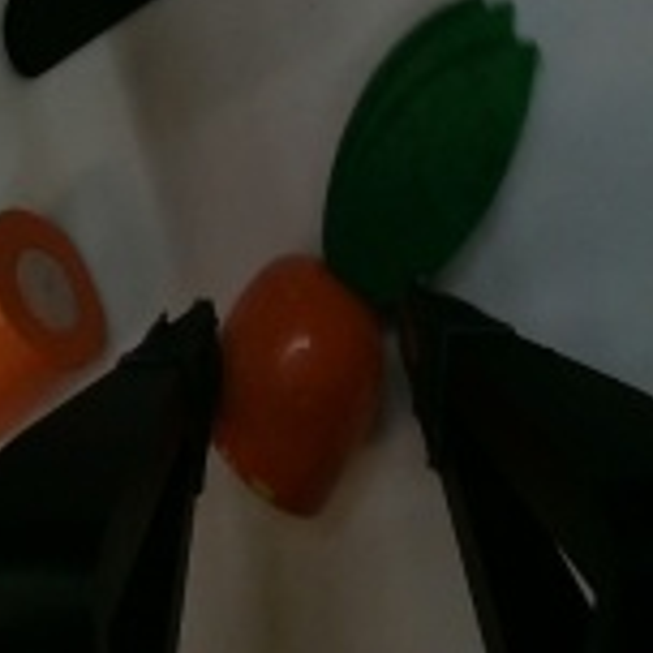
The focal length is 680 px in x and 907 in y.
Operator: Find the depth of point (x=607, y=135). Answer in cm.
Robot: 15.8 cm
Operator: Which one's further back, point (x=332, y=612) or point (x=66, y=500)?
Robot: point (x=332, y=612)
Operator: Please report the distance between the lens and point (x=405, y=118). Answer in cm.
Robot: 15.5 cm
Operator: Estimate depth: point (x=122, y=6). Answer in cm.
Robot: 18.6 cm
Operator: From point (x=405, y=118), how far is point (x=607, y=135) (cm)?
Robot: 4.7 cm
